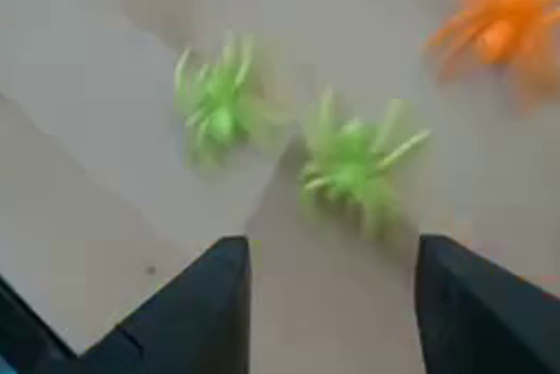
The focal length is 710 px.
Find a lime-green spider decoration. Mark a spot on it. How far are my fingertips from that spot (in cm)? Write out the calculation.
Where the fingertips would meet: pixel (341, 264), depth ≈ 10.9 cm
Lime-green spider decoration: pixel (352, 163), depth ≈ 16.4 cm
Ahead = object depth - fingertip depth = 16.4 - 10.9 = 5.5 cm
Right of the fingertips ≈ 0.8 cm
Down from the fingertips ≈ -1.4 cm
Straight-line distance = sqrt(ahead^2 + right^2 + down^2) = sqrt(5.5^2 + 0.8^2 + (-1.4)^2) = 5.7 cm
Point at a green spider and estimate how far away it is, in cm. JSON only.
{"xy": [220, 102], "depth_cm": 18.1}
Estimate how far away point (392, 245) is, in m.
0.160
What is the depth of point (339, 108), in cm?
16.4
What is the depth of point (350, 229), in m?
0.165
